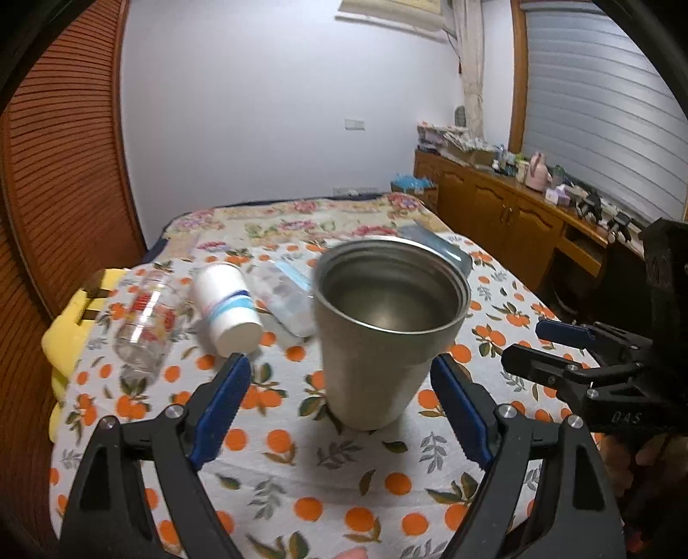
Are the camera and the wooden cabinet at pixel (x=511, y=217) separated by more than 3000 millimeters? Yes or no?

No.

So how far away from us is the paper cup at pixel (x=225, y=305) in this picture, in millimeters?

232 millimeters.

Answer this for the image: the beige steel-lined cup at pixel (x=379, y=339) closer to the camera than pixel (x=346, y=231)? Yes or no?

Yes.

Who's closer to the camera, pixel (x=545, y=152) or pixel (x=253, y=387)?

Pixel (x=253, y=387).

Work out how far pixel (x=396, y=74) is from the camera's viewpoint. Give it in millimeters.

1685 millimeters.

